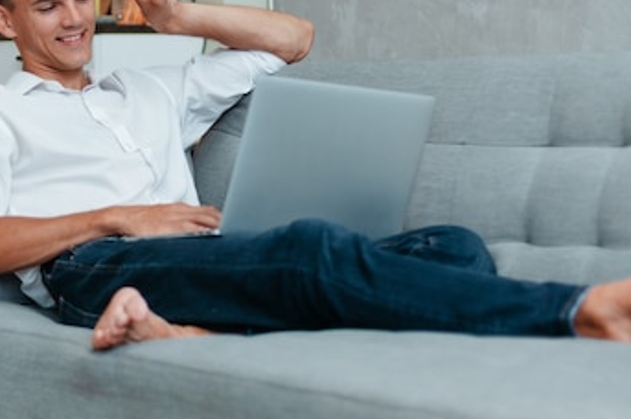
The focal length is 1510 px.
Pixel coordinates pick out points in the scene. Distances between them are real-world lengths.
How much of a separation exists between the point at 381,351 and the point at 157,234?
74 cm

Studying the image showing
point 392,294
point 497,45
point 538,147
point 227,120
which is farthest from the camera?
point 497,45

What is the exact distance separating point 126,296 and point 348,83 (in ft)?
2.59

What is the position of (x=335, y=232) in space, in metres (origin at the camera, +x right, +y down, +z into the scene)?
(0.03, 0.03, 2.11)

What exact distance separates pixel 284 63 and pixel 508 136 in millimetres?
657

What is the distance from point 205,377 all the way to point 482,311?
1.26ft

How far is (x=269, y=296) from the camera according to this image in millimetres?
2199

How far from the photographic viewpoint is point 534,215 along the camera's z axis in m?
2.47

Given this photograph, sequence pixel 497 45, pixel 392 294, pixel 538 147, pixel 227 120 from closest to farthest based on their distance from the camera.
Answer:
pixel 392 294 < pixel 538 147 < pixel 227 120 < pixel 497 45

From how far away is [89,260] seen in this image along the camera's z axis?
98.8 inches

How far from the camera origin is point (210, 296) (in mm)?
2285

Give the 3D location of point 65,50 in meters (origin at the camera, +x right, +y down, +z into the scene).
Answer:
(-0.49, -0.31, 2.92)

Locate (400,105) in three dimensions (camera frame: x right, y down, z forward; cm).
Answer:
(13, -16, 239)

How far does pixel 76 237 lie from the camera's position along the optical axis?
2.56 m

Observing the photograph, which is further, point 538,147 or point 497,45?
point 497,45

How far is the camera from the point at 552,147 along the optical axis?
2.53m

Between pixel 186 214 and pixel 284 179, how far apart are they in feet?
1.12

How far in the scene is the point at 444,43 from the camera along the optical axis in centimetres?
375

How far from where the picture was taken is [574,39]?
345 centimetres

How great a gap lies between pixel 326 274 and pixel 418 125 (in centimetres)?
42

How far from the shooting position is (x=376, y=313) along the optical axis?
2095mm

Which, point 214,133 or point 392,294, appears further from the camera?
point 214,133

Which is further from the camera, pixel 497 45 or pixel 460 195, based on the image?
pixel 497 45
